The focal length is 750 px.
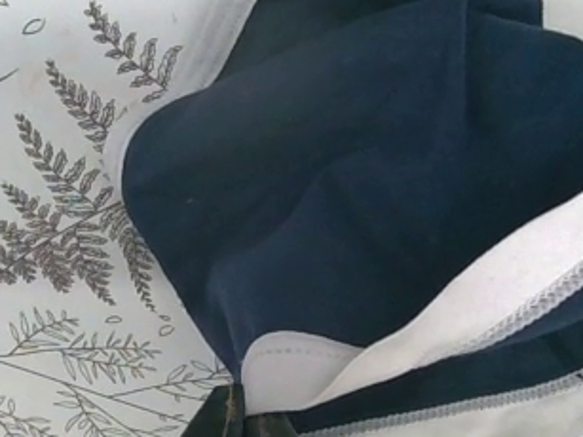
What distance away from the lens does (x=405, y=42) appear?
17.0cm

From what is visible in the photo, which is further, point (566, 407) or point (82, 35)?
point (82, 35)

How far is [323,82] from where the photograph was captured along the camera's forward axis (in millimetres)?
173

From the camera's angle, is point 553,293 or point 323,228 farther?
point 323,228

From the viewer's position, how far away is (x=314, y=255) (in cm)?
16.5

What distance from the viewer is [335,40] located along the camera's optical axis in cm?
17.5

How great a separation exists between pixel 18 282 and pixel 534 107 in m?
0.156

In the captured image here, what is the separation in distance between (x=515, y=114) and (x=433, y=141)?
0.059 feet

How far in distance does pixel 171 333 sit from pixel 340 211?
86mm

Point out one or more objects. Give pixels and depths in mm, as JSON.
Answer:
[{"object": "underwear", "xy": [418, 179], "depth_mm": 168}]

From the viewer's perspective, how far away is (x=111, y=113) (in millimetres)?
211

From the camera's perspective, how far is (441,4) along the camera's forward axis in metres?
0.170

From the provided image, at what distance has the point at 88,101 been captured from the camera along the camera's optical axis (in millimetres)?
210

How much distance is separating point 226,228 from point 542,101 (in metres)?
0.076

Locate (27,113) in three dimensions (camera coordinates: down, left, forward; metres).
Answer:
(-0.029, 0.074, 0.211)

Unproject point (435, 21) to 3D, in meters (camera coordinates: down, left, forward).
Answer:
(-0.042, -0.031, 0.169)

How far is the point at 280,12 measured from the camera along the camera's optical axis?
199 mm
